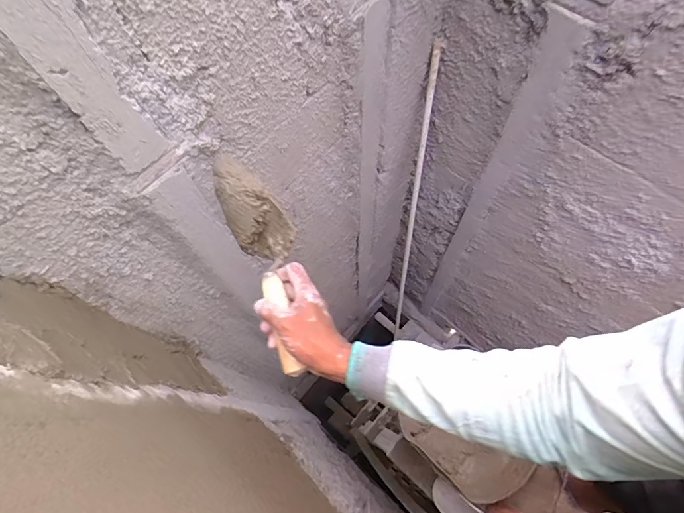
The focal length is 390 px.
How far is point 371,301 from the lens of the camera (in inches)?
108.13

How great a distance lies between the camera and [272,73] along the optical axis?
2.272 feet

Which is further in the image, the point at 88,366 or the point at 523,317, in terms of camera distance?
the point at 523,317

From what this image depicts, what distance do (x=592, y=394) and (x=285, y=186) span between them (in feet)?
2.591

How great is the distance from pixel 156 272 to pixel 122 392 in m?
0.305

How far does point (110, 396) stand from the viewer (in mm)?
508

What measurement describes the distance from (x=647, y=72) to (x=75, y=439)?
1.108 m

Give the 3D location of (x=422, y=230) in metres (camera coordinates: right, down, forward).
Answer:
(0.386, -0.122, 1.863)

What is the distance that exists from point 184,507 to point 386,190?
127.6 centimetres

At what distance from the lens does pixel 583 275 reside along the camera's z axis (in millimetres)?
1308

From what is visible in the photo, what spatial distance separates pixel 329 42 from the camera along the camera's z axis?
2.457 feet

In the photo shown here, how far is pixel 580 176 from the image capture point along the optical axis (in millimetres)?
1050

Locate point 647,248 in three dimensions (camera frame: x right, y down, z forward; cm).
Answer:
(83.3, -2.1, 105.9)

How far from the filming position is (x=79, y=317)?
2.083 feet

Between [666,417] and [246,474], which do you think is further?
[246,474]

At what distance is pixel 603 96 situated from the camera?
87.3 cm

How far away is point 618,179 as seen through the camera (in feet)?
3.205

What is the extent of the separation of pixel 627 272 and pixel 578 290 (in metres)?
0.238

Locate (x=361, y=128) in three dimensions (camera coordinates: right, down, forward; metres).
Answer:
(0.053, -0.346, 1.048)

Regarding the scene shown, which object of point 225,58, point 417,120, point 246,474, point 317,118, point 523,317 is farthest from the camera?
point 523,317

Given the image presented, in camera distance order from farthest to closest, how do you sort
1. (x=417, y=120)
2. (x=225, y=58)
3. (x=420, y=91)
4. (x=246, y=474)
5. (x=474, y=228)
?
(x=474, y=228), (x=417, y=120), (x=420, y=91), (x=246, y=474), (x=225, y=58)

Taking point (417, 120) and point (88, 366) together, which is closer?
point (88, 366)

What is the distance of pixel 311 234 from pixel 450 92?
1.973ft
